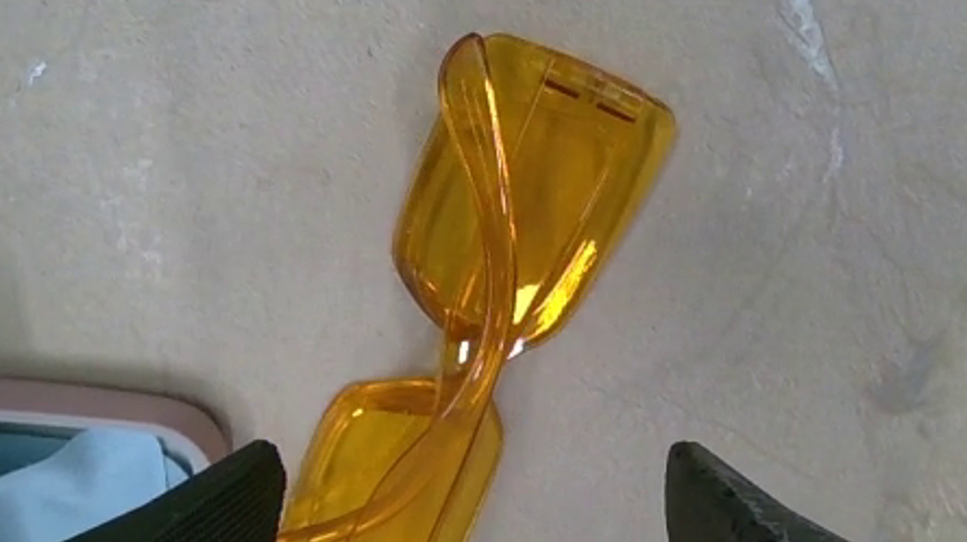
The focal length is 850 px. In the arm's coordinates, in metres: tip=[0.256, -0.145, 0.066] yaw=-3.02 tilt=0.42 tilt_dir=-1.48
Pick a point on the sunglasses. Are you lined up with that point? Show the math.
Sunglasses: pixel (506, 264)
Going straight down, the gripper lands at: (479, 352)
Gap right in the picture ~ 0.006 m
Gap up in the picture ~ 0.022 m
Picture right, in the arm's axes = (cos(yaw), sin(yaw)) = (cos(-3.02), sin(-3.02)) = (-0.993, -0.121)
Picture up, in the arm's axes = (-sin(yaw), cos(yaw)) = (0.121, -0.993)
Move = gap right * picture right + gap up * picture up = 0.006 * (-0.993, -0.121) + 0.022 * (0.121, -0.993) = (-0.003, -0.023) m
New position = tip + move = (0.256, -0.145) + (-0.003, -0.023) = (0.253, -0.168) m
Length of the move = sqrt((-0.003)**2 + (-0.023)**2) = 0.023 m
Lined up (within 0.02 m)? 0.023 >= 0.02, so no
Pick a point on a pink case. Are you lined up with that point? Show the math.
Pink case: pixel (75, 408)
Going straight down, the gripper lands at: (479, 352)
Gap right in the picture ~ -0.091 m
Gap up in the picture ~ -0.010 m
Picture right, in the arm's axes = (cos(yaw), sin(yaw)) = (cos(-3.02), sin(-3.02)) = (-0.993, -0.121)
Picture up, in the arm's axes = (-sin(yaw), cos(yaw)) = (0.121, -0.993)
Move = gap right * picture right + gap up * picture up = -0.091 * (-0.993, -0.121) + (-0.010) * (0.121, -0.993) = (0.089, 0.021) m
New position = tip + move = (0.256, -0.145) + (0.089, 0.021) = (0.345, -0.124) m
Length of the move = sqrt(0.089**2 + 0.021**2) = 0.091 m
Lined up (within 0.02 m)? 0.091 >= 0.02, so no
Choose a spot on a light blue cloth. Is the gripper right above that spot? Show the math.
Light blue cloth: pixel (1, 501)
Going straight down, the gripper lands at: (479, 352)
Gap right in the picture ~ -0.109 m
Gap up in the picture ~ -0.031 m
Picture right, in the arm's axes = (cos(yaw), sin(yaw)) = (cos(-3.02), sin(-3.02)) = (-0.993, -0.121)
Picture up, in the arm's axes = (-sin(yaw), cos(yaw)) = (0.121, -0.993)
Move = gap right * picture right + gap up * picture up = -0.109 * (-0.993, -0.121) + (-0.031) * (0.121, -0.993) = (0.104, 0.044) m
New position = tip + move = (0.256, -0.145) + (0.104, 0.044) = (0.360, -0.101) m
Length of the move = sqrt(0.104**2 + 0.044**2) = 0.113 m
Lined up (within 0.02 m)? 0.113 >= 0.02, so no
